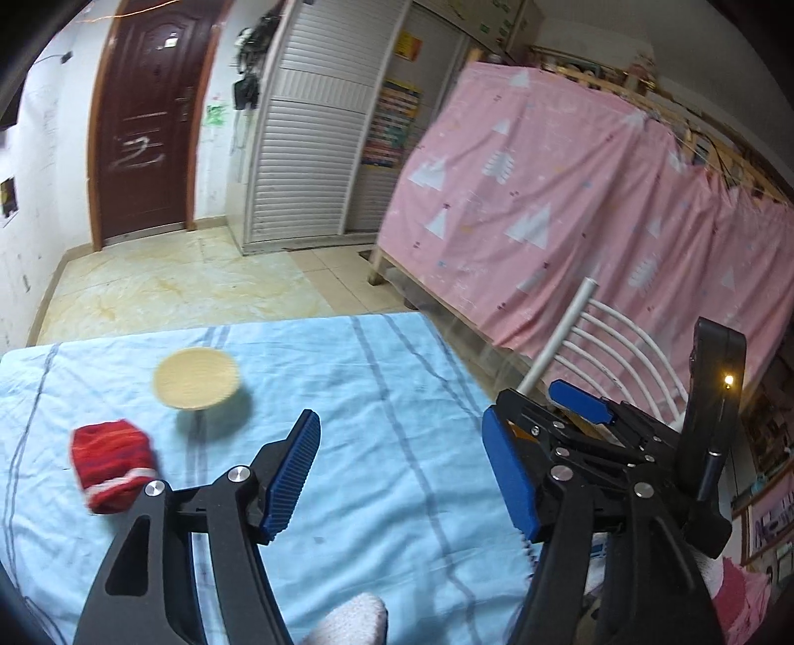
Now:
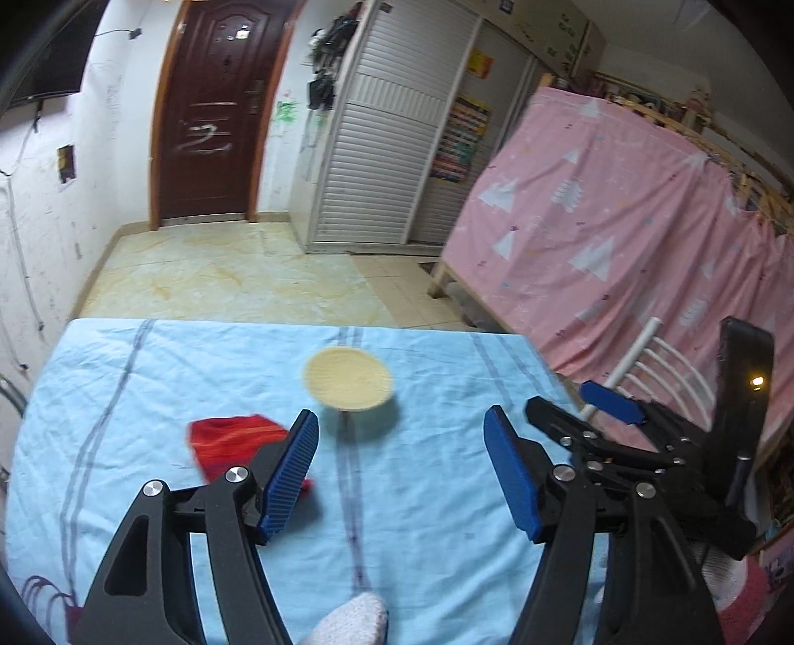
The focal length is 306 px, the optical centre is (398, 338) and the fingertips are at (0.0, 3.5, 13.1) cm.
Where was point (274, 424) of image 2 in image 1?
[132, 427]
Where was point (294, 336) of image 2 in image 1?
[166, 342]
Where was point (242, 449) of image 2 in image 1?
[103, 450]
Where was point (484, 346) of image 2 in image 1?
[363, 329]
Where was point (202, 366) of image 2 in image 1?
[90, 380]
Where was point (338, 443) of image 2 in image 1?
[190, 441]
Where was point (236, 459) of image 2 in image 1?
[101, 459]
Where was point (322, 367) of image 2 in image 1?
[169, 369]
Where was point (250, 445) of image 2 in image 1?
[109, 446]
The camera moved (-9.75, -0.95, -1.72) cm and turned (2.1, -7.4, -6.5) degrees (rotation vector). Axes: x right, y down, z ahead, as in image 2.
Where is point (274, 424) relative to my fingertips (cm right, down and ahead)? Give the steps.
Same point in image 1: (132, 427)
Lens distortion: too large to triangulate
Estimated depth ≈ 19.4 cm
Right of the camera ≈ -8.6 cm
Down from the camera ≈ 6.0 cm
Offset = (right, down, depth) − fingertips = (-8.6, 6.0, 19.4) − (0.0, 3.5, 13.1) = (-8.6, 2.5, 6.3) cm
Is that point where the fingertips would close? no
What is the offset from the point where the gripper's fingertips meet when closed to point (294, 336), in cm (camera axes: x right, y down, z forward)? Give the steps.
Same point in image 1: (166, 342)
Lens distortion: too large to triangulate
Estimated depth ≈ 28.5 cm
Right of the camera ≈ -10.1 cm
Down from the camera ≈ -0.1 cm
Offset = (right, down, depth) − fingertips = (-10.1, -0.1, 28.5) − (0.0, 3.5, 13.1) = (-10.1, -3.6, 15.4) cm
Is that point where the fingertips would close? no
